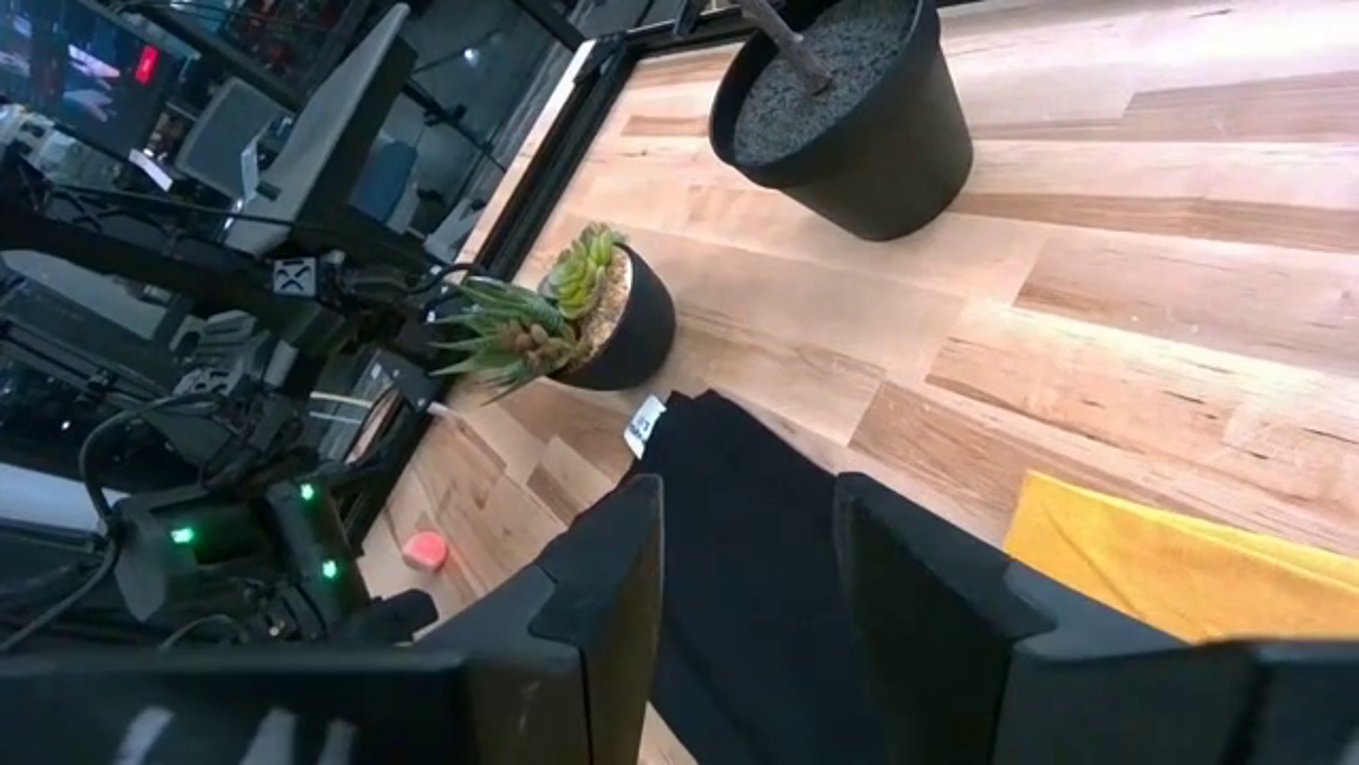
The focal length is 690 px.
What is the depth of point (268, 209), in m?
1.183
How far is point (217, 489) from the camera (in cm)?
43.6
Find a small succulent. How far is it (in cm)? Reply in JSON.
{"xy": [574, 285], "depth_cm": 44.7}
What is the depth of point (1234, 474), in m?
0.232
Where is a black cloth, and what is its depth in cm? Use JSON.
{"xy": [761, 693], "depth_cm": 30.6}
